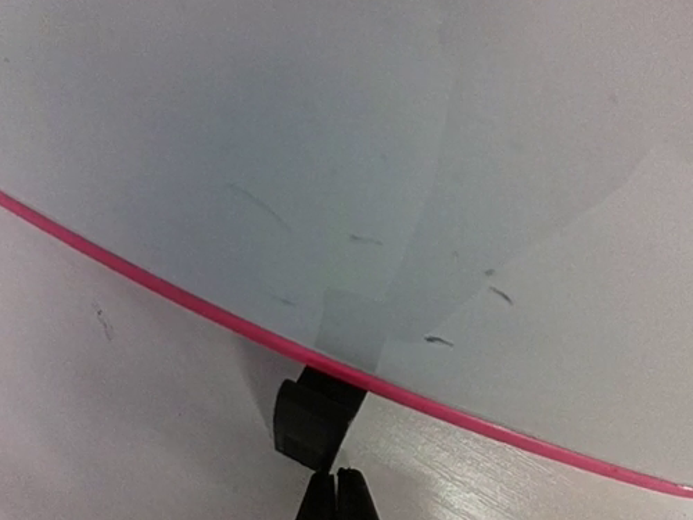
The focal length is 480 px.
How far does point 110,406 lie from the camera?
0.10m

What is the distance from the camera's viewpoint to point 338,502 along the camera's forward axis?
0.263 ft

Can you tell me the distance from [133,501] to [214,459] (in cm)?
2.3

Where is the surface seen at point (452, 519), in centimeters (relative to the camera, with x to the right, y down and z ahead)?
(2.5, 6.1, 9.9)

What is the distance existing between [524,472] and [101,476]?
0.331 feet

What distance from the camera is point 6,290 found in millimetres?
104

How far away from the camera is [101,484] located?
0.312 feet

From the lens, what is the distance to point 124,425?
0.325 feet

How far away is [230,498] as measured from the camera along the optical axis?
9.7 cm

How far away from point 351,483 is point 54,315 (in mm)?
82

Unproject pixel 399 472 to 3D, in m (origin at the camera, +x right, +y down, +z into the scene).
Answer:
(0.012, 0.048, 0.101)

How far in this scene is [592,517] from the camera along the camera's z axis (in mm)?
100

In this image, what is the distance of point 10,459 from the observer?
0.09m

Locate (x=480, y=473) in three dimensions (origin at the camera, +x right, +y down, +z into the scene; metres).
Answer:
(0.031, 0.050, 0.102)

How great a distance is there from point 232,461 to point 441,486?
4.8 centimetres

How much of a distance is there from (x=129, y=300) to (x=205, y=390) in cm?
2.9

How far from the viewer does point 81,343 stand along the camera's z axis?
103mm

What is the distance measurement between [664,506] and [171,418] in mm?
133
